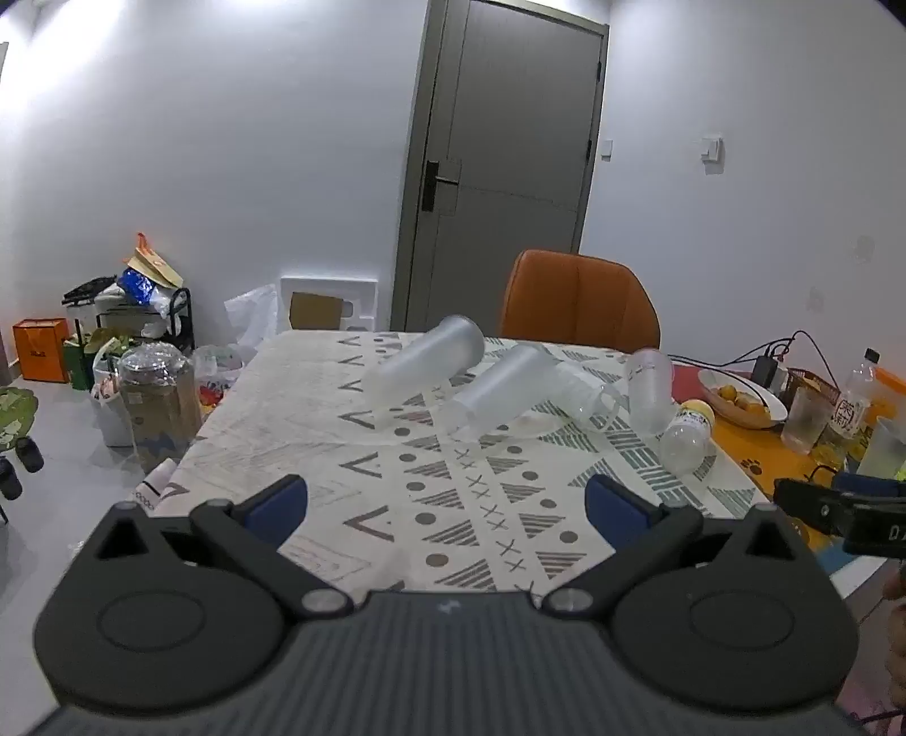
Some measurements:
Input: Nudge the bottle at pixel 684,440 a little rightward in the picture: are the translucent plastic cup at pixel 517,381 and the bottle at pixel 684,440 then further apart or closer together?
Output: further apart
Input: If a pointer moved straight across the picture from right to left, would it pass the bottle at pixel 684,440 before the frosted cup at pixel 451,349?
Output: yes
